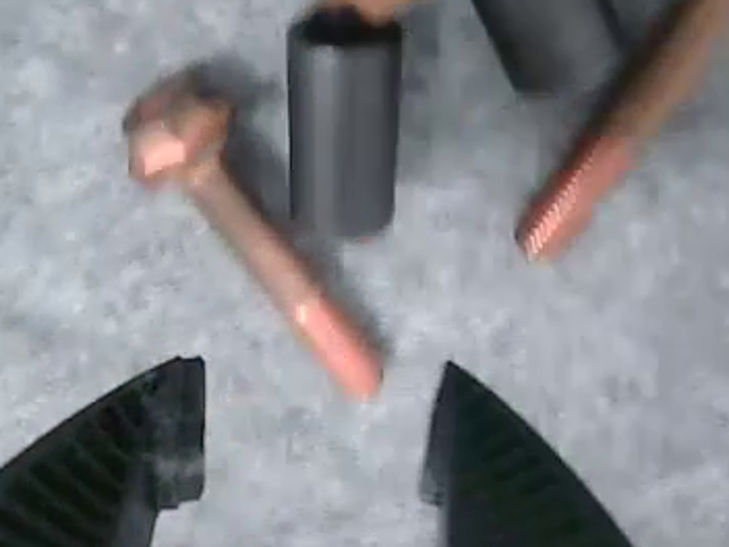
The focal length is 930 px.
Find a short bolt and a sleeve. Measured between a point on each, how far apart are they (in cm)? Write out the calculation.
Short bolt: pixel (251, 233), depth ≈ 16.3 cm
Sleeve: pixel (344, 125), depth ≈ 14.5 cm
Difference in the image plane ≈ 2.3 cm
Depth difference = 16.3 - 14.5 = 1.8 cm
Straight-line distance = sqrt(difference in the image plane^2 + depth difference^2) = sqrt(2.3^2 + 1.8^2) = 2.9 cm
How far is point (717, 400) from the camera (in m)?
0.193
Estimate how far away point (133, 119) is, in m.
0.152
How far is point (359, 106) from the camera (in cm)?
14.3
